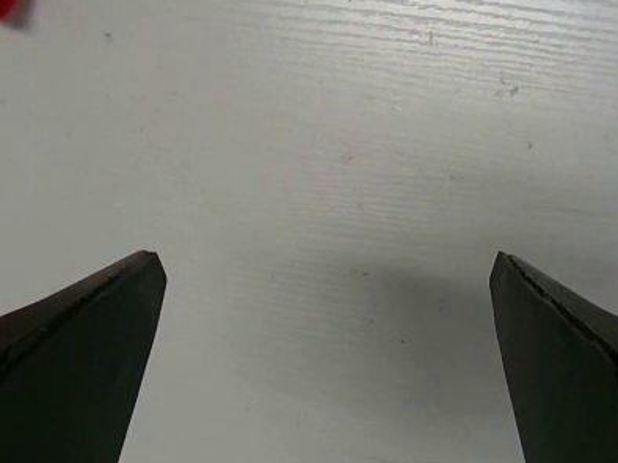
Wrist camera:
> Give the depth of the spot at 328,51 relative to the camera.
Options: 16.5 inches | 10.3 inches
10.3 inches
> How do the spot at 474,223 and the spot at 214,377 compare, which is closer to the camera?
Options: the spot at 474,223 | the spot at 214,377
the spot at 474,223
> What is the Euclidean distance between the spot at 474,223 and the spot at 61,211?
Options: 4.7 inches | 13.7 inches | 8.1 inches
8.1 inches
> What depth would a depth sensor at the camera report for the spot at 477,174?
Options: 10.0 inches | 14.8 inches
10.0 inches
